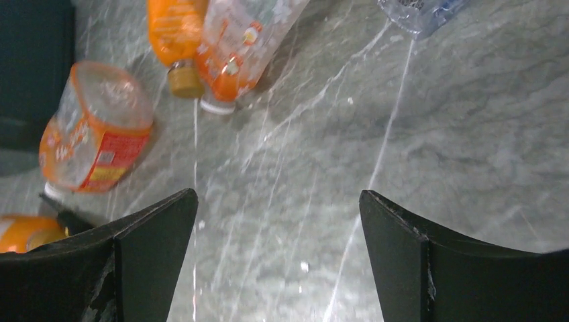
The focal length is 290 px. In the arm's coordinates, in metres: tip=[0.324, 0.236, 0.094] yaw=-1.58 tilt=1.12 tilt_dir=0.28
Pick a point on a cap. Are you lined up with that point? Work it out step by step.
Cap: at (186, 87)
Going straight down, the gripper lands at: (337, 200)
Offset right in the image ~ -0.126 m
Offset up in the image ~ 0.102 m
Image right, in the arm's axes = (cos(yaw), sin(yaw)) = (cos(-1.58), sin(-1.58)) = (-0.009, -1.000)
Image up, in the arm's axes = (-sin(yaw), cos(yaw)) = (1.000, -0.009)
Move = offset right * image right + offset up * image up = -0.126 * (-0.009, -1.000) + 0.102 * (1.000, -0.009) = (0.103, 0.125) m
Target = tip + move = (0.324, 0.236) + (0.103, 0.125) = (0.427, 0.361) m
Length of the move = sqrt(0.103**2 + 0.125**2) = 0.162 m
Lined up (within 0.02 m)? 0.162 >= 0.02, so no
